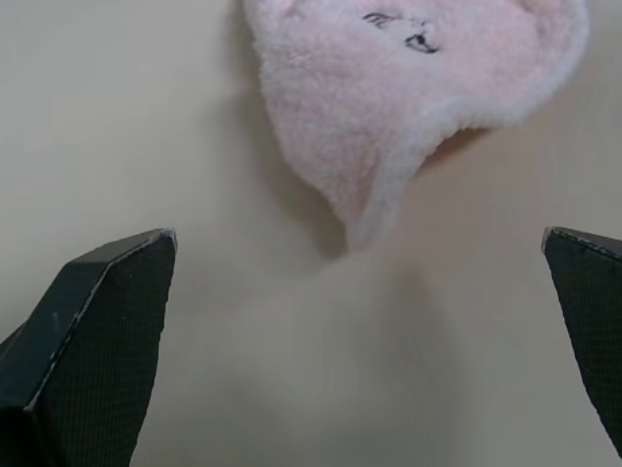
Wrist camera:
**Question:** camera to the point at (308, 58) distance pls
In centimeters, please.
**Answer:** That's 15.0 centimeters.

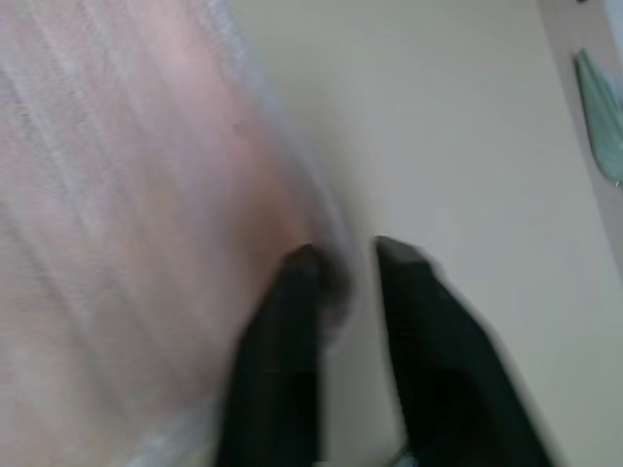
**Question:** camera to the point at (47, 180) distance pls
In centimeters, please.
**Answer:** That's 9.0 centimeters.

